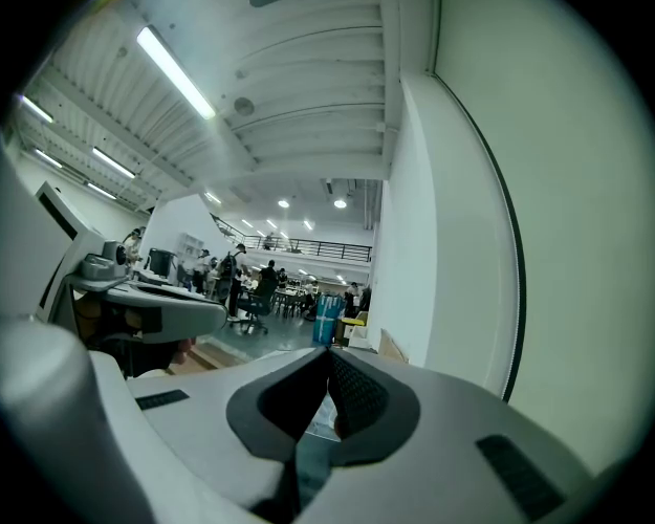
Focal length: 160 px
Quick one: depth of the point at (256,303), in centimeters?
About 267.6 cm.
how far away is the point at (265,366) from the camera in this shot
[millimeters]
Roughly 72 mm from the viewpoint.
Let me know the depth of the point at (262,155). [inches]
The depth is 81.1 in.
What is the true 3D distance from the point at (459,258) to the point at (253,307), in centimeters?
I'd say 303.3 cm.
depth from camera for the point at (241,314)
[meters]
Around 2.965 m.
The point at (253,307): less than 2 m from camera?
No
